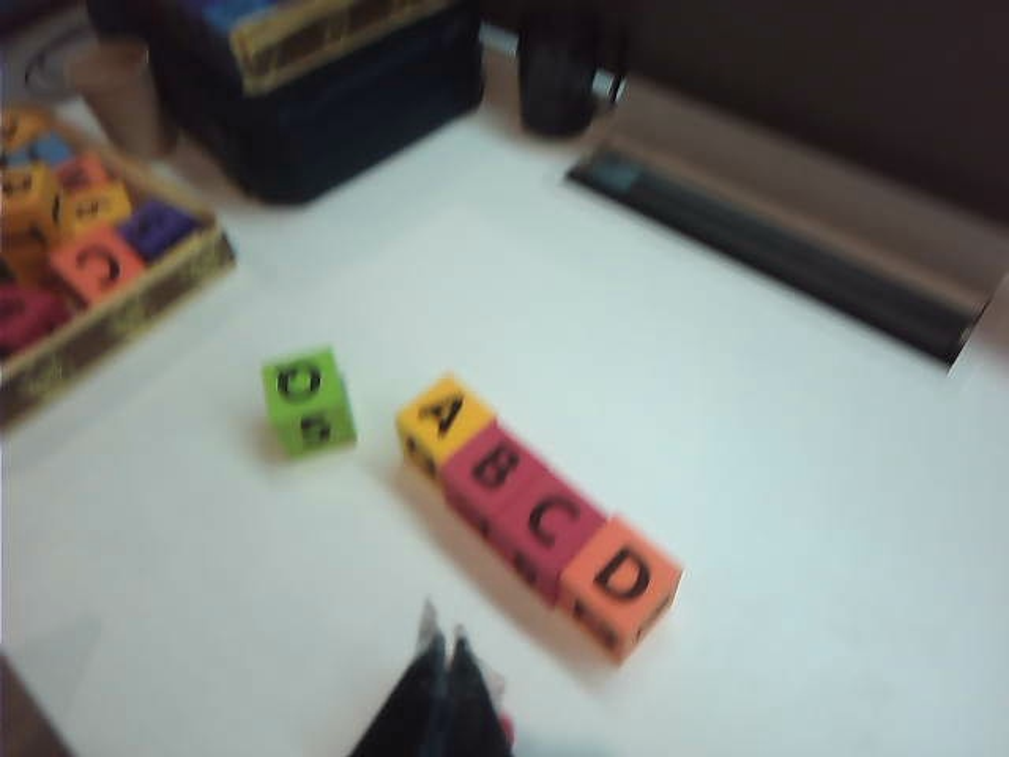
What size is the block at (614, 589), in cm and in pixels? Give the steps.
Physical span ≈ 6.1 cm
Opposite edges: (585, 625), (653, 544)
Span in the image = √((653 − 585)² + (625 − 544)²) = 106 px
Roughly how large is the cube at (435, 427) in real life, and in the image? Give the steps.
Physical span ≈ 6.4 cm
Opposite edges: (407, 457), (470, 391)
Span in the image = √((470 − 407)² + (457 − 391)²) = 91 px
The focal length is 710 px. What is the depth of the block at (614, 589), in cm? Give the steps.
Depth = focal length × physical span ÷ span in the image = 710 × 6.1 ÷ 106 = 40.9 cm
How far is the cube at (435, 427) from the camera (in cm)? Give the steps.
Depth = focal length × physical span ÷ span in the image = 710 × 6.4 ÷ 91 = 49.9 cm
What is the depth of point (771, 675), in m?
0.42
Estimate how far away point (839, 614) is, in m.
0.44
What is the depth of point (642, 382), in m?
0.55
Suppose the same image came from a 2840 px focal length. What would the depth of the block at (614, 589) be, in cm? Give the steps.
Depth = focal length × physical span ÷ span in the image = 2840 × 6.1 ÷ 106 = 163.4 cm
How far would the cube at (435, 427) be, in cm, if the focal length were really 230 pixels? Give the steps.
Depth = focal length × physical span ÷ span in the image = 230 × 6.4 ÷ 91 = 16.2 cm
